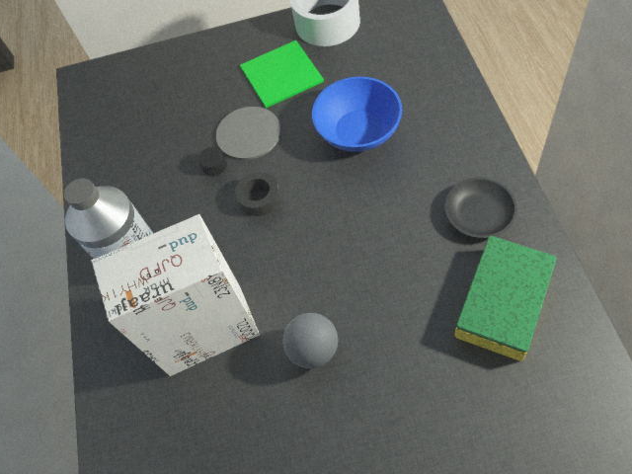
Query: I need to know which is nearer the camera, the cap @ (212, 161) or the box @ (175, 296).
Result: box
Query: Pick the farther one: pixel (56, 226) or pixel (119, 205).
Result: pixel (56, 226)
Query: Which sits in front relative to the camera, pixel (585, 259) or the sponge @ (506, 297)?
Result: sponge @ (506, 297)
